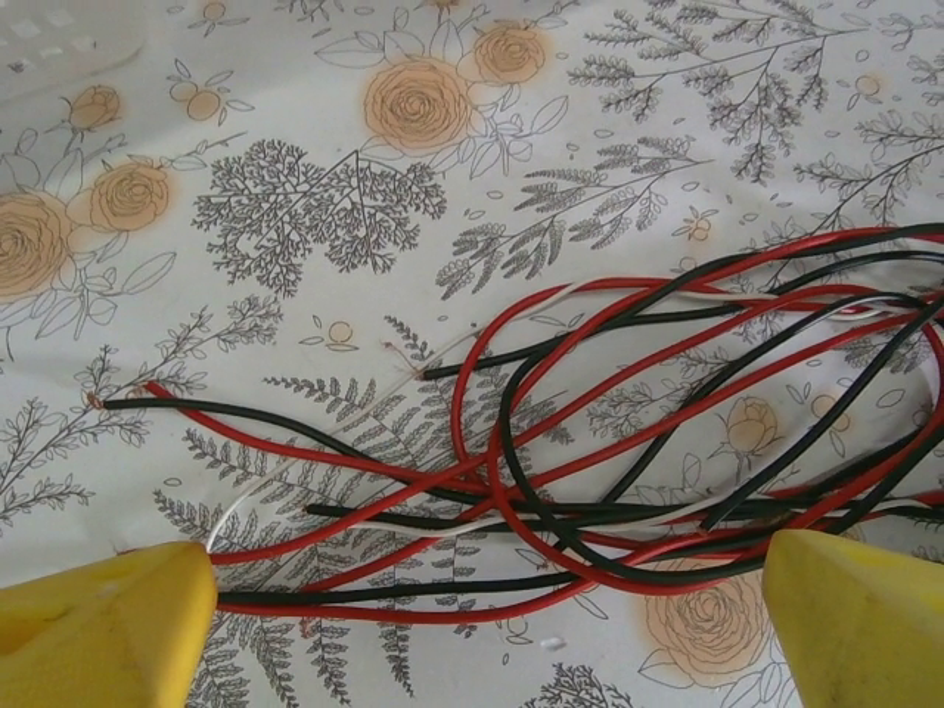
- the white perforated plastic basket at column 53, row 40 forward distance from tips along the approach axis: 167mm.
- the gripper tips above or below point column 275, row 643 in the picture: Above.
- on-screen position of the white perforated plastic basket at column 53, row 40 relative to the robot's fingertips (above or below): Above.
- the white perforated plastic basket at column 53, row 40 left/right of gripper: Left.
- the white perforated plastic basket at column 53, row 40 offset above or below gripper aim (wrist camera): 84mm up.
